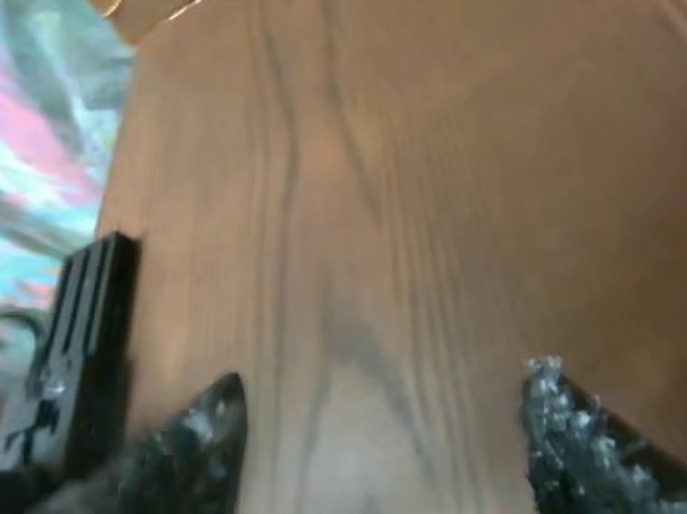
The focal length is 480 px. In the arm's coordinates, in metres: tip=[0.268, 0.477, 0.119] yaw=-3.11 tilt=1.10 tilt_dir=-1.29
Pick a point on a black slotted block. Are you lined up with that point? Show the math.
Black slotted block: at (74, 344)
Where the gripper would land, going straight down: (509, 499)
Gap right in the image ≈ -0.272 m
Gap up in the image ≈ 0.104 m
Image right, in the arm's axes = (cos(yaw), sin(yaw)) = (cos(-3.11), sin(-3.11)) = (-1.000, -0.032)
Image up, in the arm's axes = (-sin(yaw), cos(yaw)) = (0.032, -1.000)
Move = gap right × image right + gap up × image up = -0.272 × (-1.000, -0.032) + 0.104 × (0.032, -1.000) = (0.275, -0.095) m
Goal = tip + move = (0.268, 0.477) + (0.275, -0.095) = (0.543, 0.382) m
Length of the move = √(0.275² + (-0.095)²) = 0.291 m
Lined up (within 0.02 m)? 0.291 ≥ 0.02, so no
